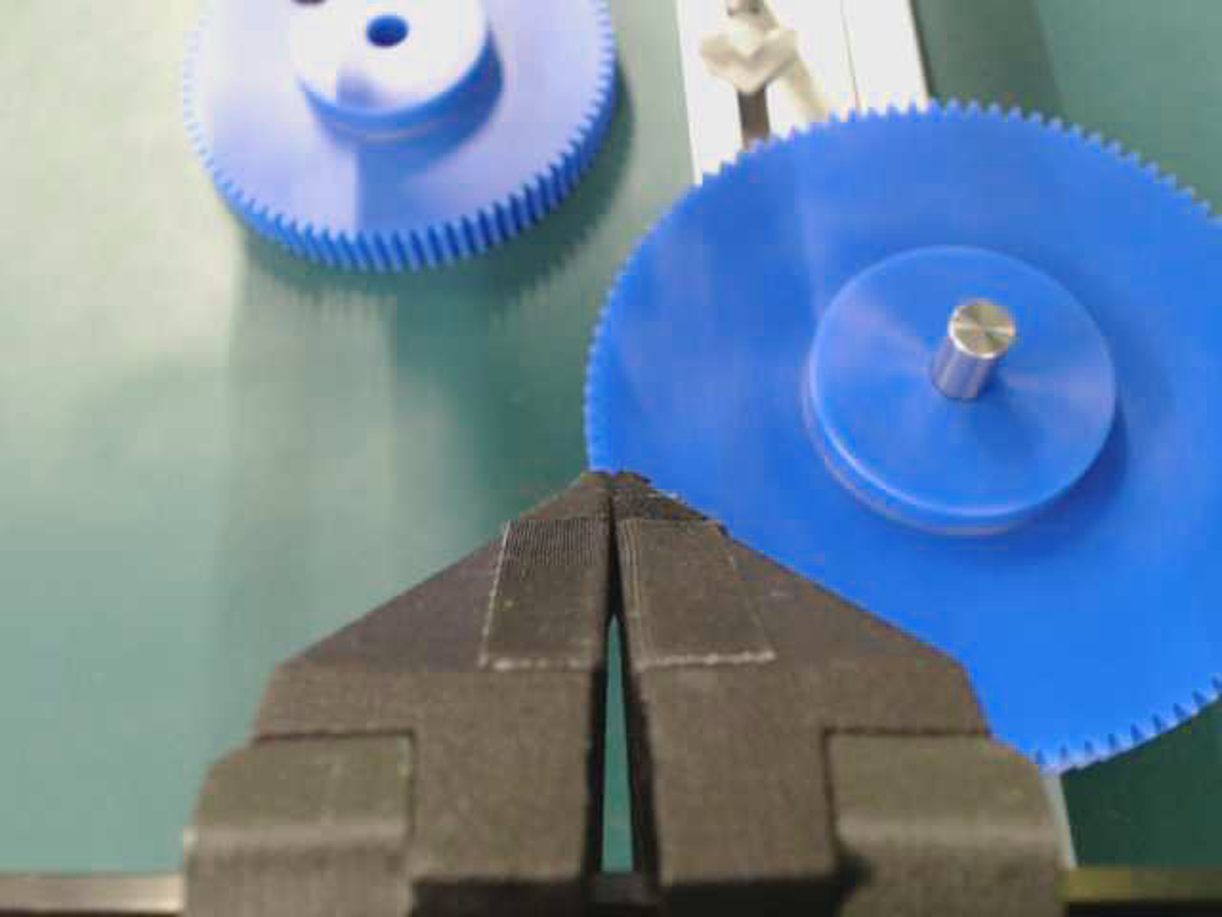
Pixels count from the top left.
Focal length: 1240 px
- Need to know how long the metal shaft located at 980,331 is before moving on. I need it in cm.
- Approx. 2.0 cm
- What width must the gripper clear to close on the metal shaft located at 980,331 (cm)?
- Approx. 1.0 cm
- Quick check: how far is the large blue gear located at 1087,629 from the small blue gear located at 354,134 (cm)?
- Approx. 21.7 cm
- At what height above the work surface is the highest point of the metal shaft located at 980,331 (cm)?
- Approx. 8.2 cm
